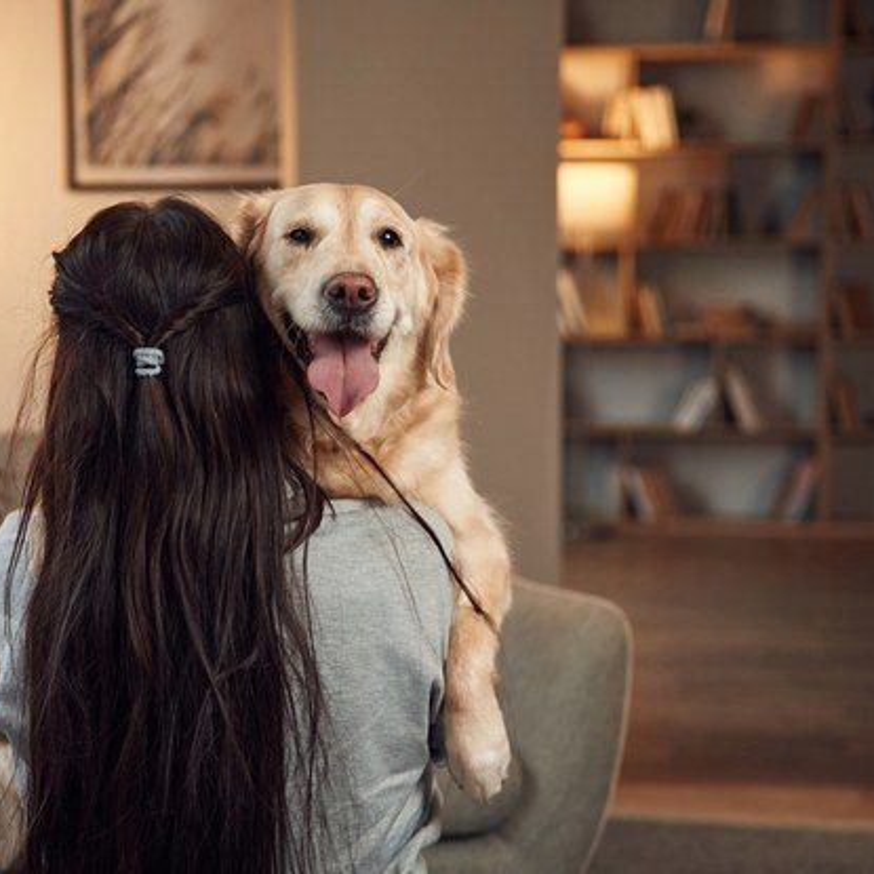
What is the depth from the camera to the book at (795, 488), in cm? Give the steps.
Edges: (812, 455), (785, 521)
Real span across the view ≈ 31.1 cm
Apparent span = √((812 − 785)² + (521 − 455)²) = 71 px
Focal length ≈ 1760 px
Depth = focal length × real span / apparent span = 1760 × 31.1 / 71 = 770.9 cm
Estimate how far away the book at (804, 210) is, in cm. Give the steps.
Edges: (817, 185), (794, 240)
Real span across the view ≈ 25.6 cm
Apparent span = √((817 − 794)² + (240 − 185)²) = 60 px
Depth = focal length × real span / apparent span = 1760 × 25.6 / 60 = 750.9 cm
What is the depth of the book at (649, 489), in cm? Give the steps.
Edges: (622, 493), (675, 493)
Real span across the view ≈ 23.6 cm
Apparent span = 675 − 622 = 53 px
Depth = focal length × real span / apparent span = 1760 × 23.6 / 53 = 783.7 cm
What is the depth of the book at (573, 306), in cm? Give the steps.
Edges: (565, 268), (574, 336)
Real span across the view ≈ 30.4 cm
Apparent span = √((574 − 565)² + (336 − 268)²) = 69 px
Depth = focal length × real span / apparent span = 1760 × 30.4 / 69 = 775.4 cm
